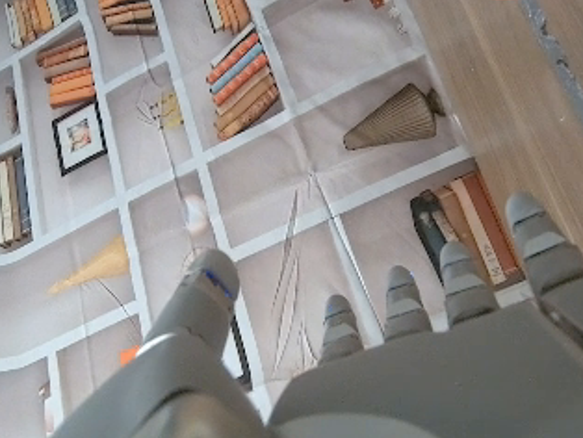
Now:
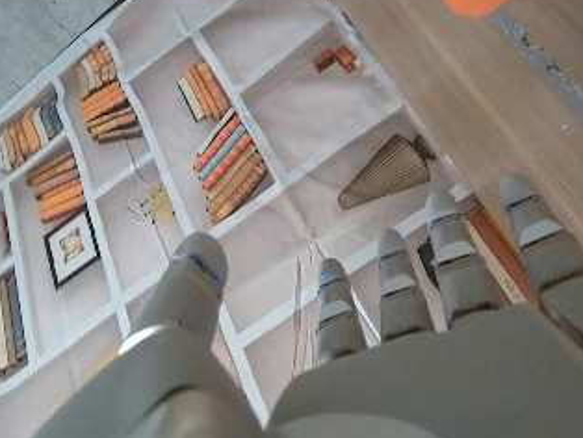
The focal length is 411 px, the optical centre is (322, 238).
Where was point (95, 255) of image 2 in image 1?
[102, 149]
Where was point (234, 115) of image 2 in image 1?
[253, 32]
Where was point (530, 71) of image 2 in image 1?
[543, 58]
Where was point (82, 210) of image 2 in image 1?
[91, 102]
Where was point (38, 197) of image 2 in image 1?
[47, 80]
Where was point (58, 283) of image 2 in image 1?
[64, 169]
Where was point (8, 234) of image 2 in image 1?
[16, 112]
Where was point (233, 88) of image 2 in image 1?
[255, 1]
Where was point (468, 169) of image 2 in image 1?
[473, 134]
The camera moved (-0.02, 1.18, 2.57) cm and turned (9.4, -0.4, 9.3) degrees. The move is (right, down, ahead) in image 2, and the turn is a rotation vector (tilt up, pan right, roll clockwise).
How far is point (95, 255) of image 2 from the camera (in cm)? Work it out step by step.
In image 1: (102, 149)
Lens distortion: small, but non-square pixels can throw off triangulation
Estimated depth ≈ 63.7 cm
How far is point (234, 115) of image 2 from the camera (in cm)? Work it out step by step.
In image 1: (253, 32)
Lens distortion: small, but non-square pixels can throw off triangulation
Estimated depth ≈ 64.1 cm
